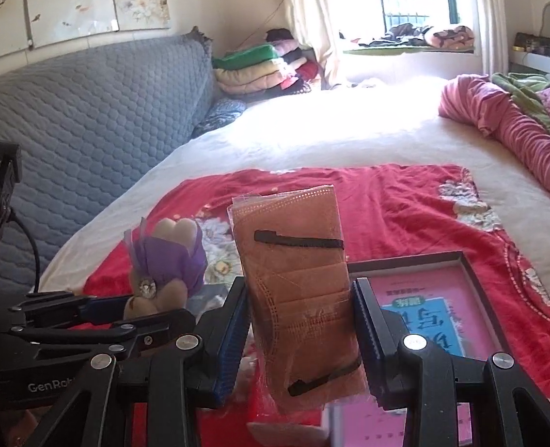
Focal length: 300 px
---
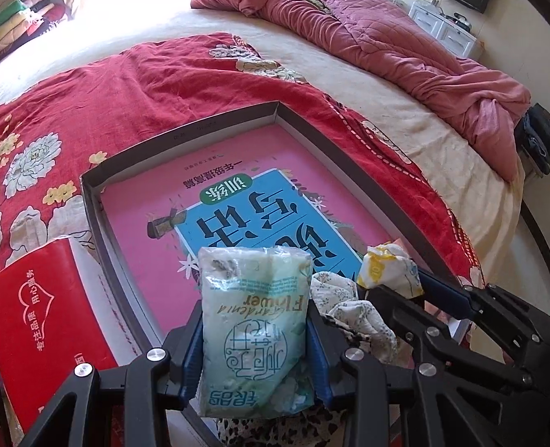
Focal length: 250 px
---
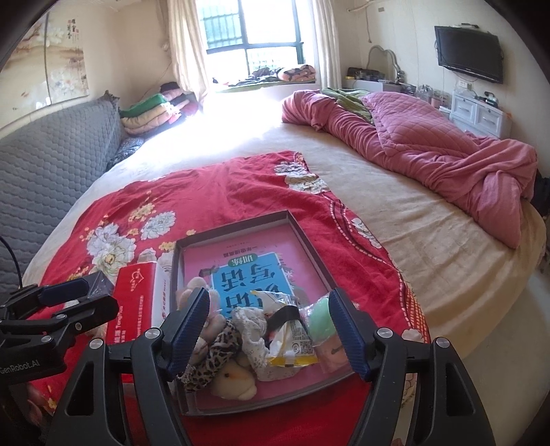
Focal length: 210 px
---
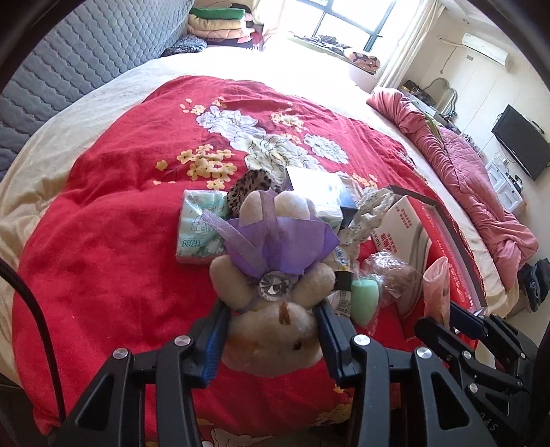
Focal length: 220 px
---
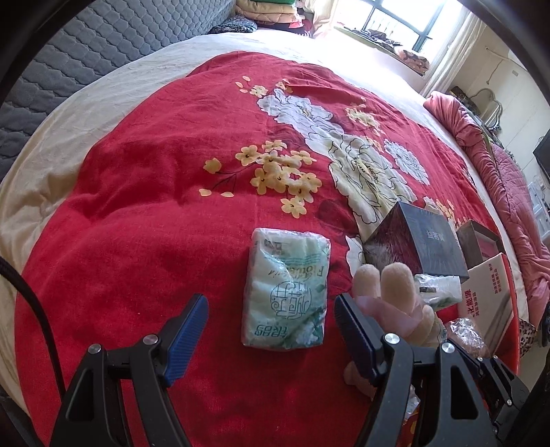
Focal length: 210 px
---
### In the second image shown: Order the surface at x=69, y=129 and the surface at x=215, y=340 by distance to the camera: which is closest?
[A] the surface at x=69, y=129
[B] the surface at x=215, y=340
B

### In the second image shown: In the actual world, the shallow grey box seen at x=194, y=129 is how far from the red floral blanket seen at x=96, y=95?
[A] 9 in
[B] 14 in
A

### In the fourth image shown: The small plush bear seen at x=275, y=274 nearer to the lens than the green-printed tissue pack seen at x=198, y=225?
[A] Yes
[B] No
A

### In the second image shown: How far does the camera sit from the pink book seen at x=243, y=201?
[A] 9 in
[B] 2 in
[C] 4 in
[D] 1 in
A

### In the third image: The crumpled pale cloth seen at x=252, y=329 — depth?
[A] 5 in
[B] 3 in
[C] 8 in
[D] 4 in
C

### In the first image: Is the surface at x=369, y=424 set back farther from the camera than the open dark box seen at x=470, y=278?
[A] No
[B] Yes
A

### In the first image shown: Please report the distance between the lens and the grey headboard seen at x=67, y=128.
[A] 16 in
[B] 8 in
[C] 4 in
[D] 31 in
D

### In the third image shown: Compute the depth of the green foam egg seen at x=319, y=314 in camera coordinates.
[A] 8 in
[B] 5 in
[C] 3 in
A

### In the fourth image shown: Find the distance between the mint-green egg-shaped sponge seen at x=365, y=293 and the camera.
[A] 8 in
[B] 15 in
A

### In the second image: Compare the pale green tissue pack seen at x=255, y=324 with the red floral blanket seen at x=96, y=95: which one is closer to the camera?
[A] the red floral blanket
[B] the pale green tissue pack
B

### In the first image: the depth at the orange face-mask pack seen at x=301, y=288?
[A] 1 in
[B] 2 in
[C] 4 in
C

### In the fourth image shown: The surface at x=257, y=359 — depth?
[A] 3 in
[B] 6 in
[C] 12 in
A

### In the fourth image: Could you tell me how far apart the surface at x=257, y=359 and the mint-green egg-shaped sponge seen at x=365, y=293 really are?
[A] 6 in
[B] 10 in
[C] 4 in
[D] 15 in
A

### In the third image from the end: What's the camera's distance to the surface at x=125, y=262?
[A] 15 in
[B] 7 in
A

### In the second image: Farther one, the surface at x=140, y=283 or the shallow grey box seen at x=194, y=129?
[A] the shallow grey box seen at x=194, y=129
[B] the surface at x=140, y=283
A

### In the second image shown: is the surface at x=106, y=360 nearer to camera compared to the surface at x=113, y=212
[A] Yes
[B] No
A

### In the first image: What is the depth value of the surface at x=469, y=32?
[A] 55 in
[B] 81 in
B

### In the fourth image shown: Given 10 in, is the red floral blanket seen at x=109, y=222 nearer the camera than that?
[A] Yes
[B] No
A

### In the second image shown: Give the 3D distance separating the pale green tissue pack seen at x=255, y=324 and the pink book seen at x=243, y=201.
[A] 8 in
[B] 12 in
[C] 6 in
C

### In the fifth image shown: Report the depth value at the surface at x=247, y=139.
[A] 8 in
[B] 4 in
A

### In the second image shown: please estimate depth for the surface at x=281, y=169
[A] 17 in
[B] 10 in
B

